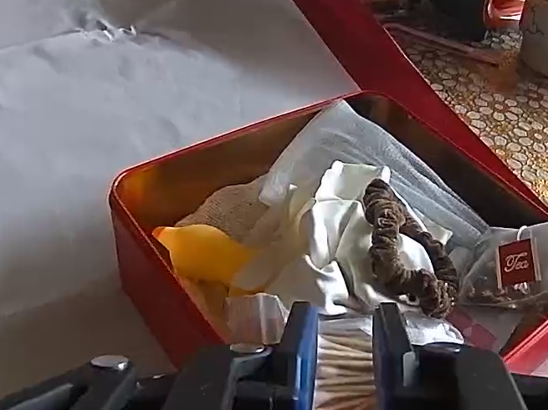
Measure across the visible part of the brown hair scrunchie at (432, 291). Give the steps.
Real size ≈ 5.3 cm
Edges: (365, 213), (451, 309)
Apparent size = sqrt((451 - 365)^2 + (309 - 213)^2) = 129 px
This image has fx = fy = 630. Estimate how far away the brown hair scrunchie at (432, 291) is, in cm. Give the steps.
Distance = focal length * real size / apparent size = 630 * 5.3 / 129 = 25.9 cm
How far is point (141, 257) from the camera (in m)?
0.255
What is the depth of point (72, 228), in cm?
32.5
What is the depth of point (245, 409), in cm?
8.6
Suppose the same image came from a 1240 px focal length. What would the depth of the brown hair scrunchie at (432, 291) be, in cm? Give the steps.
Distance = focal length * real size / apparent size = 1240 * 5.3 / 129 = 50.9 cm
